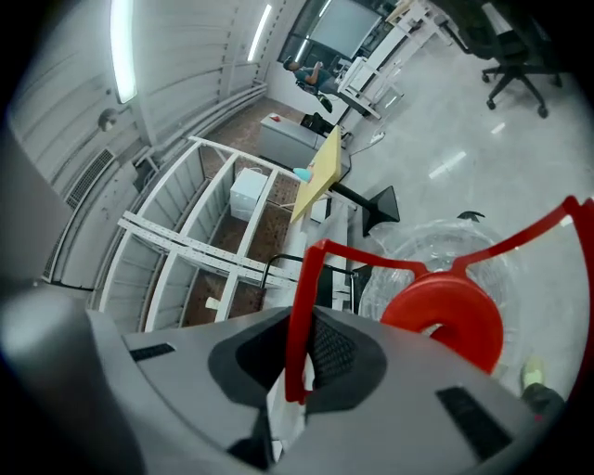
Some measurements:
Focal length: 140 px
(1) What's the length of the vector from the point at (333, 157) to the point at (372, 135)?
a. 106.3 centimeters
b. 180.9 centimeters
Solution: b.
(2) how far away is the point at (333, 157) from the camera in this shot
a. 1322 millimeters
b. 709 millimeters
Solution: b.
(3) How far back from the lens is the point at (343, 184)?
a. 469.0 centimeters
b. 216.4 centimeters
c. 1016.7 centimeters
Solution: b.
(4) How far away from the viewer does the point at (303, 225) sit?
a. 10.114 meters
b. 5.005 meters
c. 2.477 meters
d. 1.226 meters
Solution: d.
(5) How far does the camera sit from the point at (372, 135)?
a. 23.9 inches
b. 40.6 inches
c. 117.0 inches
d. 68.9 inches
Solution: d.
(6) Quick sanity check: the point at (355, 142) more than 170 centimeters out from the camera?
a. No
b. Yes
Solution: b.
